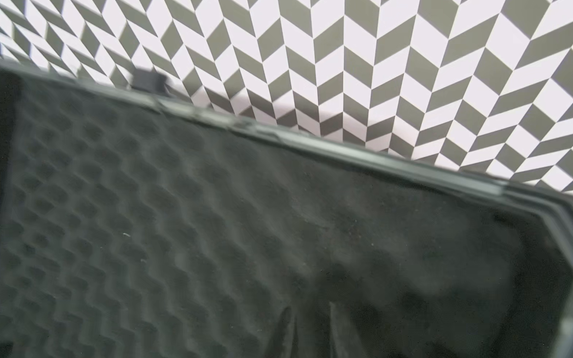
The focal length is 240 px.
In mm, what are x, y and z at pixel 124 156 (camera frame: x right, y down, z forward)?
(-97, -13, 146)

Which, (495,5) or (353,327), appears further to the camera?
(495,5)

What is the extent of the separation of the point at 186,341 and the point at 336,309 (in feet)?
0.29

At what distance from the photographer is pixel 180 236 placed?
134 mm

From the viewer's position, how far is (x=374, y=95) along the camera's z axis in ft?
0.81

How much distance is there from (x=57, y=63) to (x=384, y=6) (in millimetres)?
381

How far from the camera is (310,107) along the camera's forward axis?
27.2cm

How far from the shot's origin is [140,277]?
0.14m

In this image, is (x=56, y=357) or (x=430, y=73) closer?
(x=56, y=357)

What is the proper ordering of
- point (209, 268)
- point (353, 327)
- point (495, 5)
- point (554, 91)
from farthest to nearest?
point (554, 91) → point (495, 5) → point (209, 268) → point (353, 327)

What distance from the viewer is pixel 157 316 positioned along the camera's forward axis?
13.2 cm

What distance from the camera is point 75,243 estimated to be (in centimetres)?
14.7

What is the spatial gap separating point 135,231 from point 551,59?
12.78 inches

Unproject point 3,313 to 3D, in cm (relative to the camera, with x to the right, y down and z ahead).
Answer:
(-16.8, 7.4, 14.8)

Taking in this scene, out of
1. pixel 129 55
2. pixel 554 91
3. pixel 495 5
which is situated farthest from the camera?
pixel 129 55

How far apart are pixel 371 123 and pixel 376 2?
0.374 ft

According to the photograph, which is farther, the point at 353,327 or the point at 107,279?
the point at 107,279

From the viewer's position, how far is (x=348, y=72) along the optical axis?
234 mm

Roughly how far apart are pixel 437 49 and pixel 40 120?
0.968 ft

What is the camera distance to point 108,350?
0.14 meters

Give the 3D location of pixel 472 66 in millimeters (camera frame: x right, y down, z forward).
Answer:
(161, -91, 208)

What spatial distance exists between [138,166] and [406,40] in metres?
0.22

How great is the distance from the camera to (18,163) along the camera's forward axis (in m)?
0.15
